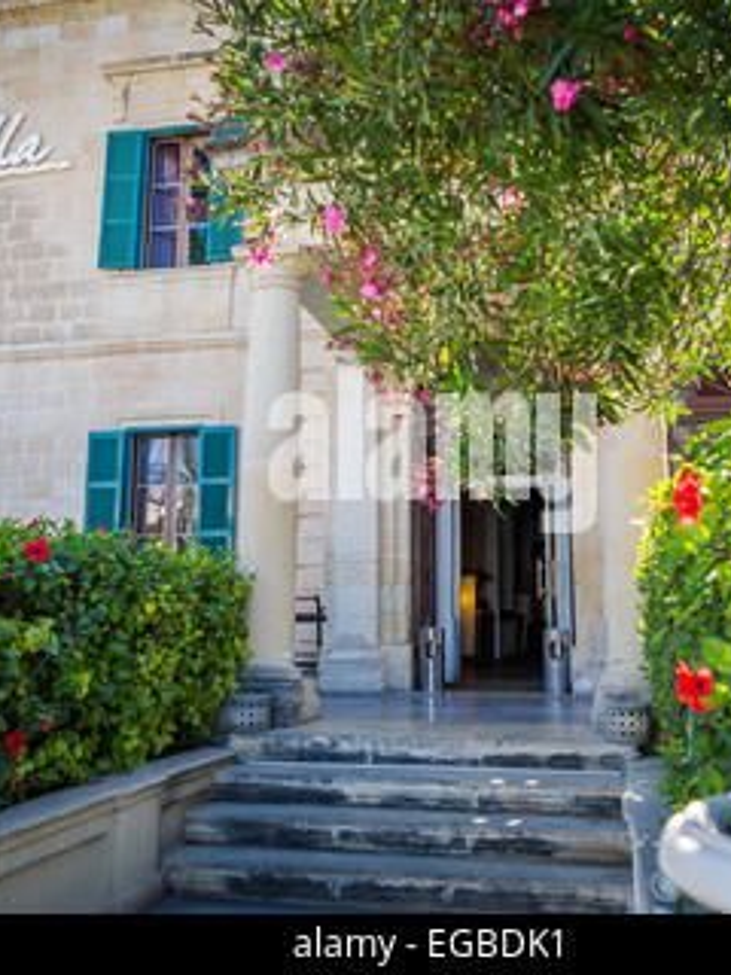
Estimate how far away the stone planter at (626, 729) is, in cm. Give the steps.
Endpoints: (600, 725), (651, 725)
Actual size: about 29.6 cm
Size in pixels = 651 - 600 = 51 px
Focal length: about 840 px
Distance = focal length * actual size / size in pixels = 840 * 29.6 / 51 = 487.5 cm
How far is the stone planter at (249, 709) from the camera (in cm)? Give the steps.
Endpoints: (220, 714), (273, 714)
Actual size: about 33.7 cm
Size in pixels = 273 - 220 = 53 px
Distance = focal length * actual size / size in pixels = 840 * 33.7 / 53 = 534.1 cm
